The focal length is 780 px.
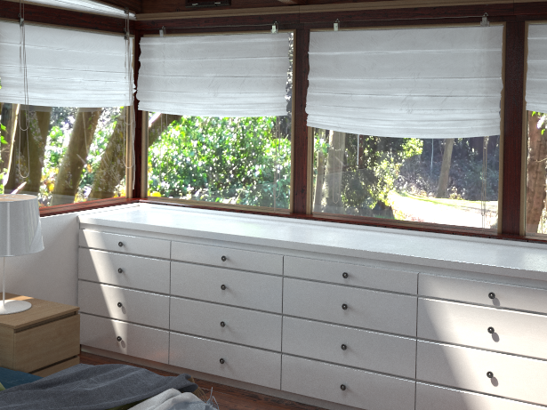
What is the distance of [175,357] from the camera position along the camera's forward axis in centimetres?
476

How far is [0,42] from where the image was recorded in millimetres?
4537

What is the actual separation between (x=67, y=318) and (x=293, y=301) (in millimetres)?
1196

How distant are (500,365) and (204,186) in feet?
8.07

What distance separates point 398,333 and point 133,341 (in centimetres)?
176

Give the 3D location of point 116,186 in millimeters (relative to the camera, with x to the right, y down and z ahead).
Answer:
(-1108, -139, 5569)

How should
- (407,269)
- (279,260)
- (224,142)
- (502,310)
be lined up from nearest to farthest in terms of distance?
(502,310), (407,269), (279,260), (224,142)

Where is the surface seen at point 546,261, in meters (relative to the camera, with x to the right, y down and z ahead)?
(1.33, 0.27, 3.79)

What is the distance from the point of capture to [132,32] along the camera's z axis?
5.53 meters

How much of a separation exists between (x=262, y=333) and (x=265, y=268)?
1.19ft

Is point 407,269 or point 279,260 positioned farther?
point 279,260

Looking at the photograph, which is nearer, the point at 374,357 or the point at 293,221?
the point at 374,357

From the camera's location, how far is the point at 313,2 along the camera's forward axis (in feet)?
16.1

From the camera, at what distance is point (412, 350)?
156 inches

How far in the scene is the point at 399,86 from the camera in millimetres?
4511

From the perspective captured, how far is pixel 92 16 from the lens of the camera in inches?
204

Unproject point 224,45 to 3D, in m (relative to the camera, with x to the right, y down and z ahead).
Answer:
(-0.33, -1.07, 5.13)

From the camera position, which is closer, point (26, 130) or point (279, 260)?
point (279, 260)

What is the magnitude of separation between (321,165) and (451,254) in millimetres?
1255

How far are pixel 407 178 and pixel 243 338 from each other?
1334 millimetres

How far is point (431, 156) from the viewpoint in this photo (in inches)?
179

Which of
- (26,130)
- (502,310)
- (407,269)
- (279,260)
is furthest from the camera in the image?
(26,130)

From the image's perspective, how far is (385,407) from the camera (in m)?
4.07
